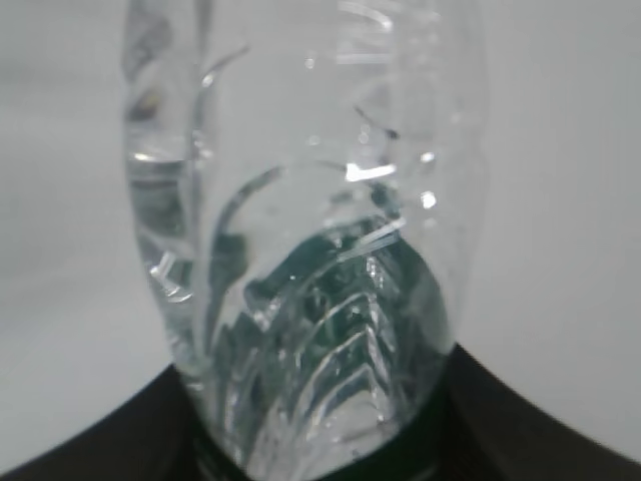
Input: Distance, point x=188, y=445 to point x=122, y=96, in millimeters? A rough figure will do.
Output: 272 mm
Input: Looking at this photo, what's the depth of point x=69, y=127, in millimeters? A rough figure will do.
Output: 276 mm
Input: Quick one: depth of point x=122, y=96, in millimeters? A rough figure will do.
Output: 299 mm
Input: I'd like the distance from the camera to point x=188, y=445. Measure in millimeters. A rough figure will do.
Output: 71 mm
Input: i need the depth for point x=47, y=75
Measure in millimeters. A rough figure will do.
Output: 261 mm
